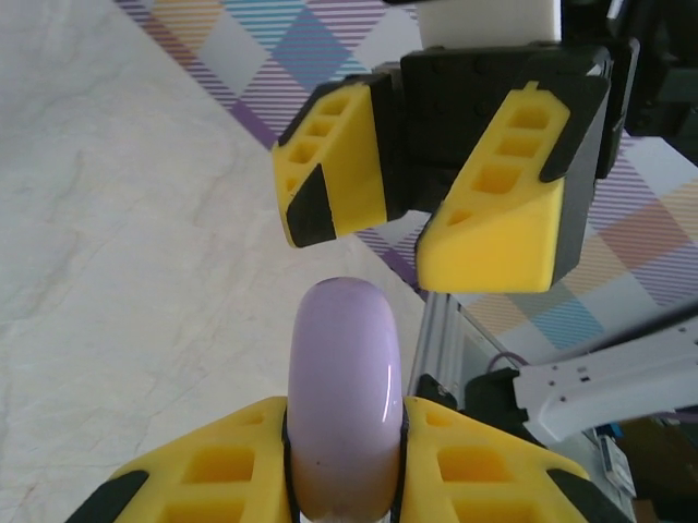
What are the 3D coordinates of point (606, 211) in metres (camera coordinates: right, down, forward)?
(0.386, -0.075, 0.620)

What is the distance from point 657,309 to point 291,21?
719mm

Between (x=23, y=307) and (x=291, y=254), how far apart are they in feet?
0.957

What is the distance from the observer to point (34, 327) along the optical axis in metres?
0.312

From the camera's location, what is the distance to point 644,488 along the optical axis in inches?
110.01

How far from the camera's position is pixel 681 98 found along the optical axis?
0.615 feet

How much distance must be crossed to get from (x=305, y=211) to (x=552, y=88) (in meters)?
0.080

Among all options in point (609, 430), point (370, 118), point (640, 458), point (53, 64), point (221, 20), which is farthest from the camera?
point (640, 458)

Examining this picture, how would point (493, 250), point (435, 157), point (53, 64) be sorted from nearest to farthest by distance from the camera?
point (493, 250)
point (435, 157)
point (53, 64)

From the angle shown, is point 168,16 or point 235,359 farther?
point 168,16

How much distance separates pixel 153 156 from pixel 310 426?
0.481 metres

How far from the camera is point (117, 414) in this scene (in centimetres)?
31.9

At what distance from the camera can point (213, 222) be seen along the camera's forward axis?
0.484 m

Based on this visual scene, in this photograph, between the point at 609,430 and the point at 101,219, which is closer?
the point at 101,219

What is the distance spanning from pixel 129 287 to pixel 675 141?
39.8cm

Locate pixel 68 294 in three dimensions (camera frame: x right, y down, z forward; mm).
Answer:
(-220, 25, 340)

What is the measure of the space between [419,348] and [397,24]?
0.446 m

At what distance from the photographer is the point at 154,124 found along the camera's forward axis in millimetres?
502

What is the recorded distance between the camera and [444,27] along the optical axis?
0.536 ft

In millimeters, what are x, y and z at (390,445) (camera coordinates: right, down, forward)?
(8, 29, 67)

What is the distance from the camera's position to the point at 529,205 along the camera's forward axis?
10.1 cm

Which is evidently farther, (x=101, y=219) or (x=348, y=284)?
(x=101, y=219)

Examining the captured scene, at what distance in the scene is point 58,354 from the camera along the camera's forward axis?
1.028 feet
